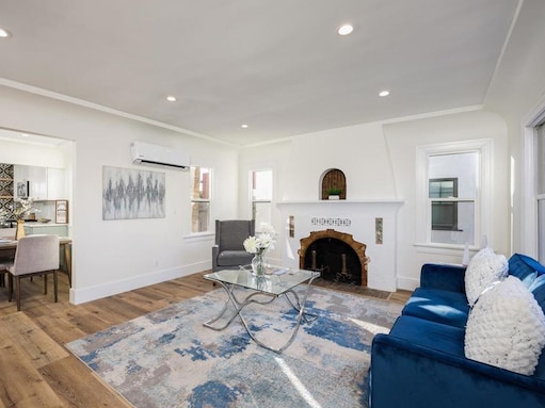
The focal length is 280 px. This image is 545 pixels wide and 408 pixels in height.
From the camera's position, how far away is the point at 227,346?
8.16ft

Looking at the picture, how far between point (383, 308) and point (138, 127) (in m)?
4.27

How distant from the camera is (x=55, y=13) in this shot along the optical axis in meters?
1.72

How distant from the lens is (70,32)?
1.93m

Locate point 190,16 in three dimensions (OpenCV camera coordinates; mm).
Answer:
(-566, -1275, 1844)

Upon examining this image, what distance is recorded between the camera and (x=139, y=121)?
409 cm

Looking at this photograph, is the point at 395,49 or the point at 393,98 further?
the point at 393,98

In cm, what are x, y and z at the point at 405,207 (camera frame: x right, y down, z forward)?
(199, 5, 444)

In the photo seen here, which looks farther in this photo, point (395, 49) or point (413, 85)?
point (413, 85)

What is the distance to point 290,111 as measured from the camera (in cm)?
385

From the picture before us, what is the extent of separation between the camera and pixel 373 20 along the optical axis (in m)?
1.98

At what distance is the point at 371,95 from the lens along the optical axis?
335cm

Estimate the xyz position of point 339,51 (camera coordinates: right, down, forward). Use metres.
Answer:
(0.54, -1.27, 2.38)

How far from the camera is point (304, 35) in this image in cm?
213

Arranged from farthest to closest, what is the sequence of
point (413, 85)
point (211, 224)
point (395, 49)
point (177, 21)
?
point (211, 224) → point (413, 85) → point (395, 49) → point (177, 21)

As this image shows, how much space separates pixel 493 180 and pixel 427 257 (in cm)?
130

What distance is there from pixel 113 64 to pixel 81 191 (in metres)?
1.89

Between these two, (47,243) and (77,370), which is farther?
(47,243)

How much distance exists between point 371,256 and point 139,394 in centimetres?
359

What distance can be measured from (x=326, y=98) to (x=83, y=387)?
359cm

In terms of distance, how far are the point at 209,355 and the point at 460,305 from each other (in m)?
2.13

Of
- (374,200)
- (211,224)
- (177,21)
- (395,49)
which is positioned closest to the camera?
(177,21)

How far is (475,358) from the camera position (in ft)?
4.57
